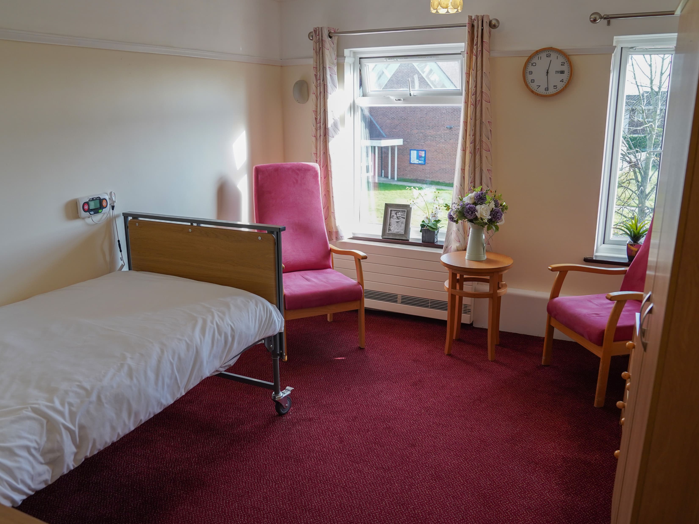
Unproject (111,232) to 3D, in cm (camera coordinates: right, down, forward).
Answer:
(-128, -16, 298)

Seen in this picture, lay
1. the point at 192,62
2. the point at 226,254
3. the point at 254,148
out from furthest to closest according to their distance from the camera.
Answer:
the point at 254,148
the point at 192,62
the point at 226,254

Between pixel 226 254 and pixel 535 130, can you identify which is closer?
pixel 226 254

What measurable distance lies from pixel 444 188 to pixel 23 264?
2768 mm

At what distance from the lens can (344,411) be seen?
2808 mm

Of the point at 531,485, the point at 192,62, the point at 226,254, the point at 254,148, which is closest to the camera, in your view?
the point at 531,485

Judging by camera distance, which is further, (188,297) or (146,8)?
(146,8)

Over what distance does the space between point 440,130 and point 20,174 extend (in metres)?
2.70

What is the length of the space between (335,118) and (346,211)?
0.72 m

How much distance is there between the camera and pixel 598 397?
2.85 metres

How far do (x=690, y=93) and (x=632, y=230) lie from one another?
256 cm

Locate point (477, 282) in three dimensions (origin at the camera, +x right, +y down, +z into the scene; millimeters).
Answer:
(840, 133, 3731)

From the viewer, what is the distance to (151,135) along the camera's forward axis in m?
3.18

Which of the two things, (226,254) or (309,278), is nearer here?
(226,254)

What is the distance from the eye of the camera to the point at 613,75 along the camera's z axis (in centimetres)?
341

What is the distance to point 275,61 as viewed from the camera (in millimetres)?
4224

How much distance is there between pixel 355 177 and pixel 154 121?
165 centimetres

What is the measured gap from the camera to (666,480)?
126 centimetres

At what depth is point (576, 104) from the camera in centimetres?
344

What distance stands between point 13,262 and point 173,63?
4.93 feet

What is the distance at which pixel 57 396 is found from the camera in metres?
1.64

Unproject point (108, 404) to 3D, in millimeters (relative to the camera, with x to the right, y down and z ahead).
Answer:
(-766, 453, 1754)

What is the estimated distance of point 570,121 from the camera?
137 inches
